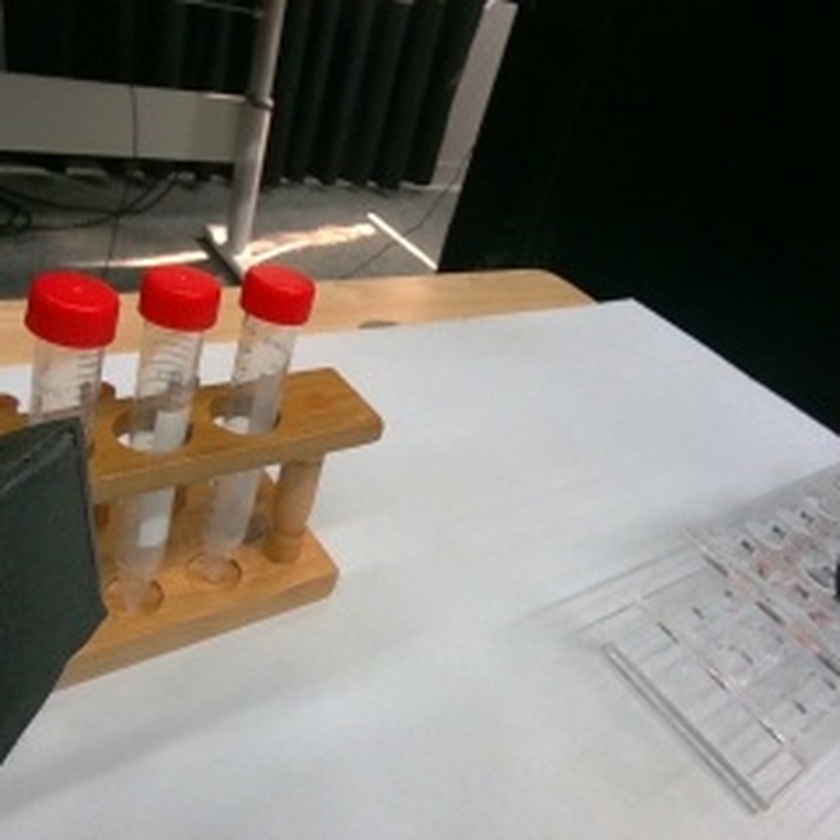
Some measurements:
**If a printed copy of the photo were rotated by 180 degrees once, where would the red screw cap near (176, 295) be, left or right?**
right

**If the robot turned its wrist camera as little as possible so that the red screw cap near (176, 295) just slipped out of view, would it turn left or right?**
right

